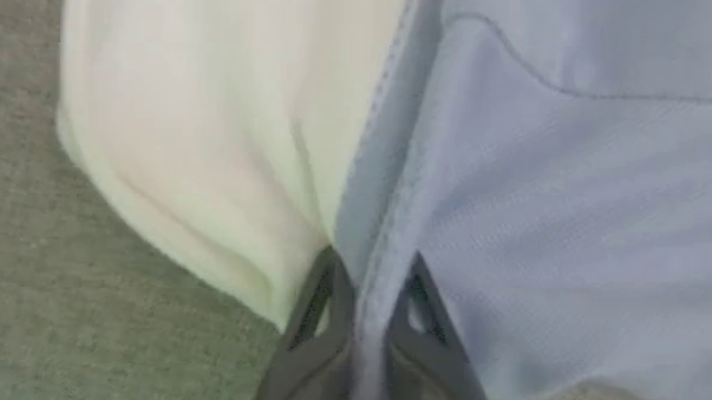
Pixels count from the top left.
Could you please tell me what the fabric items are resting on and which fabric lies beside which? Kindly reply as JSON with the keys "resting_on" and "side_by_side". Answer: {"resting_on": "a grey-brown surface", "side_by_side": ["pale yellow fabric", "light blue fabric"]}
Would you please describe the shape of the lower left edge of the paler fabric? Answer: Rounded and curved
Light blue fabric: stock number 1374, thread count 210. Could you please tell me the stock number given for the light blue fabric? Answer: 1374
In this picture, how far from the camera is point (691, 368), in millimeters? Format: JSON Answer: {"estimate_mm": 125}
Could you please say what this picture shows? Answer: A close-up of a dark two-fingered gripper at the stitched edge of a light blue fabric item, with a pale yellow fabric beside it on a grey-brown surface.
